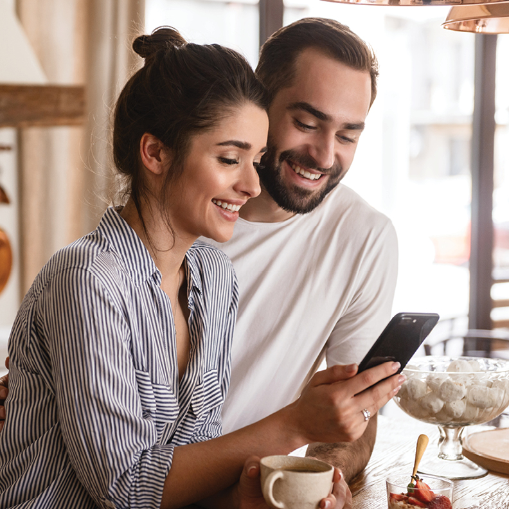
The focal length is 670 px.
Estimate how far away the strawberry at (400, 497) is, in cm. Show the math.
Edges: (389, 494), (408, 498)
Real span across the line of sight ≈ 3.0 cm
Span in pixels = √((408 - 389)² + (498 - 494)²) = 19 px
Depth = focal length · real span / span in pixels = 670 · 3.0 / 19 = 105.8 cm
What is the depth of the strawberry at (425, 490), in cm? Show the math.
Edges: (416, 481), (435, 497)
Real span across the line of sight ≈ 3.8 cm
Span in pixels = √((435 - 416)² + (497 - 481)²) = 25 px
Depth = focal length · real span / span in pixels = 670 · 3.8 / 25 = 101.8 cm
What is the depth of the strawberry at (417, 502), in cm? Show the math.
Edges: (407, 498), (426, 507)
Real span across the line of sight ≈ 3.2 cm
Span in pixels = √((426 - 407)² + (507 - 498)²) = 21 px
Depth = focal length · real span / span in pixels = 670 · 3.2 / 21 = 102.1 cm
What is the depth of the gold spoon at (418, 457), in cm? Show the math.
Edges: (424, 434), (412, 478)
Real span across the line of sight ≈ 7.8 cm
Span in pixels = √((424 - 412)² + (478 - 434)²) = 46 px
Depth = focal length · real span / span in pixels = 670 · 7.8 / 46 = 113.6 cm
